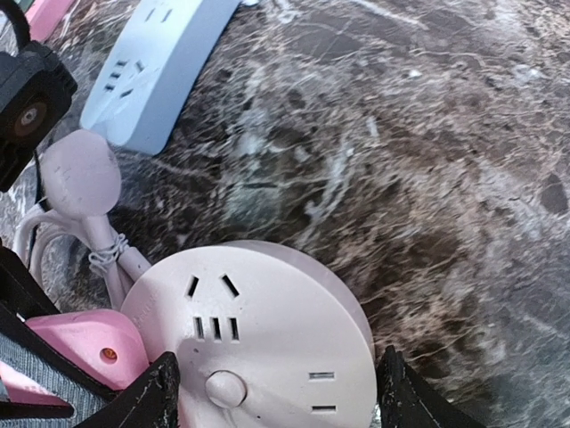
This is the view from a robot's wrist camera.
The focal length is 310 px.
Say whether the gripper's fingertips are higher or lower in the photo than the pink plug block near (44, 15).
In the photo, the gripper's fingertips appear lower than the pink plug block near (44, 15).
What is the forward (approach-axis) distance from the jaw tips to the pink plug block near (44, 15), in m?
It's 0.17 m.
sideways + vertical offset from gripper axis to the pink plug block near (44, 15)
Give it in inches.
You'd move 8 in left and 7 in up.
